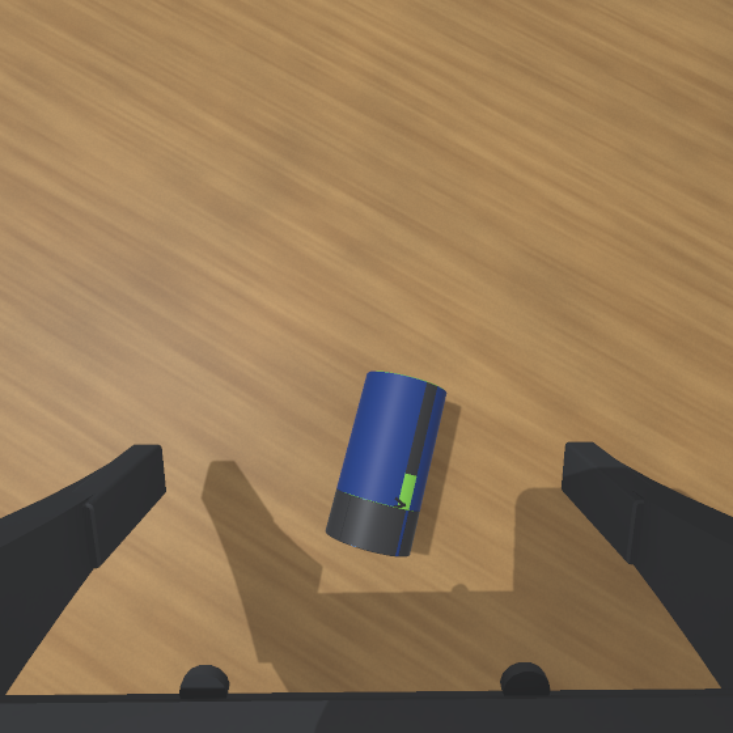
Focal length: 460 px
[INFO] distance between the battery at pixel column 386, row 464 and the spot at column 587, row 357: 0.09 m
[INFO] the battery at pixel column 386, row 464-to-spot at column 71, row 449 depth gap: 0.02 m
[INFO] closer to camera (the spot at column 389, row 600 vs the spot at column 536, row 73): the spot at column 389, row 600
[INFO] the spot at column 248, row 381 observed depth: 0.16 m
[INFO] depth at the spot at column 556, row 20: 0.19 m
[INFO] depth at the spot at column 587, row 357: 0.16 m
